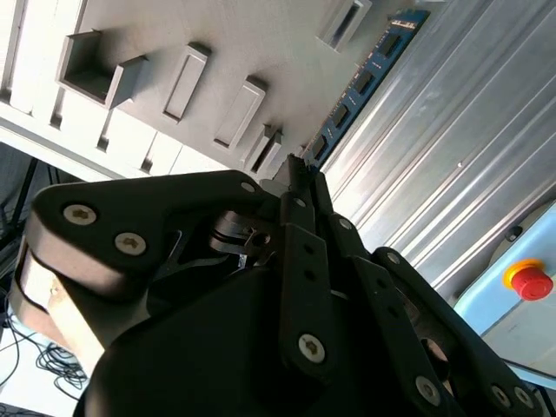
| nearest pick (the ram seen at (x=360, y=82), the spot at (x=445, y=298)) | ram seen at (x=360, y=82) |
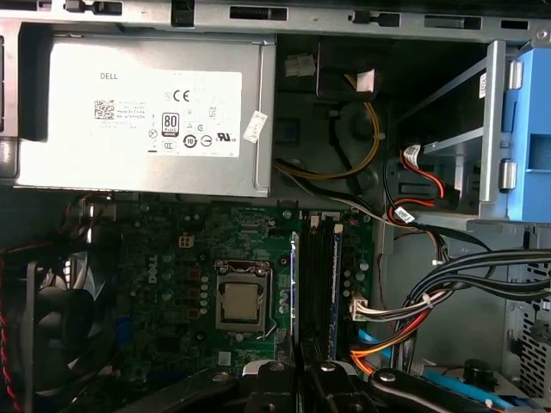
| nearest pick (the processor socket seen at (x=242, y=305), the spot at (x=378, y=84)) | spot at (x=378, y=84) |
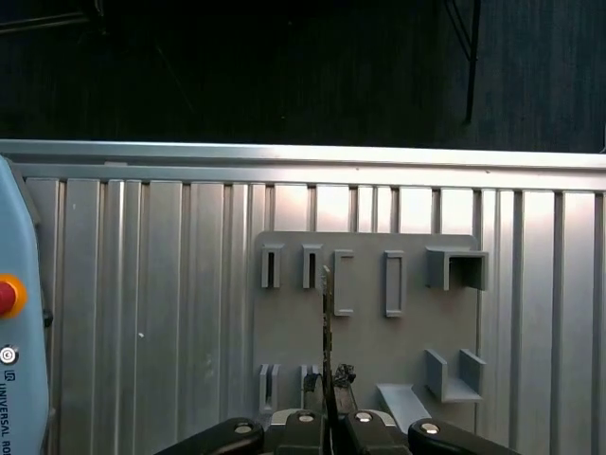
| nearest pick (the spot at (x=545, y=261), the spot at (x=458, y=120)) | spot at (x=545, y=261) |
